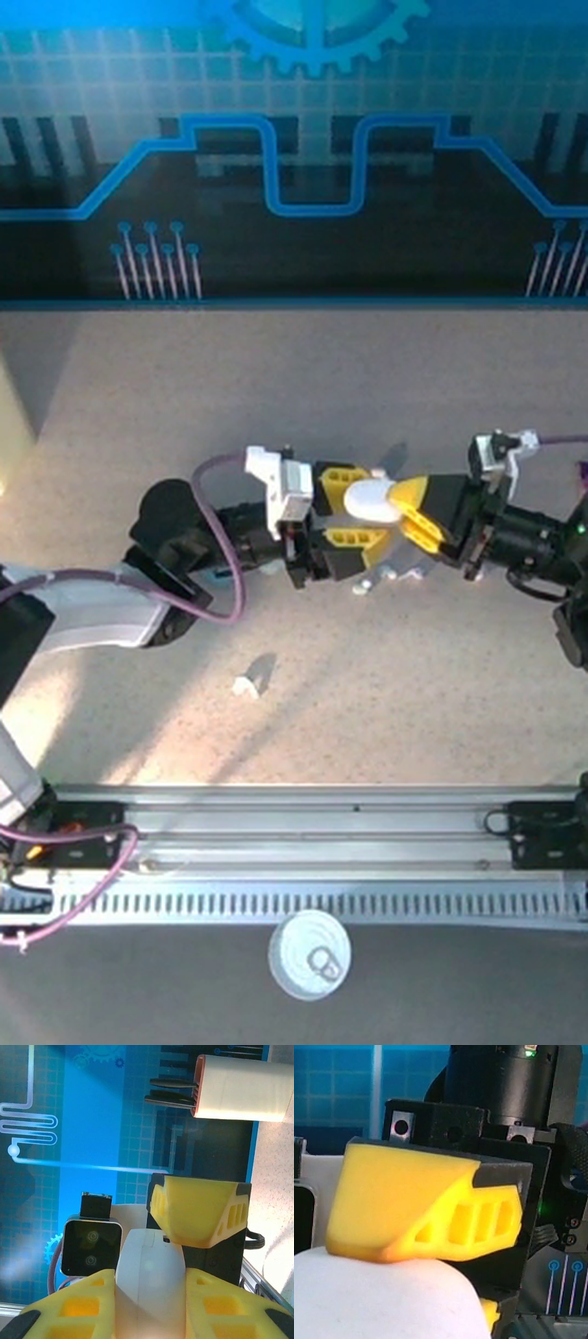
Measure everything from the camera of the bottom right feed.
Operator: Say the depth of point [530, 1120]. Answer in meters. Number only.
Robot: 0.226
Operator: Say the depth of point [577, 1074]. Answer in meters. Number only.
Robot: 0.253
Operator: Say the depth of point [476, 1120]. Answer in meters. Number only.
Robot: 0.151
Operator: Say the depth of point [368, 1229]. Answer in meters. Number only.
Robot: 0.083
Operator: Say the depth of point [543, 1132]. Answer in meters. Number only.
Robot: 0.237
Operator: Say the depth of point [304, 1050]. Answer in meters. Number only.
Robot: 0.592
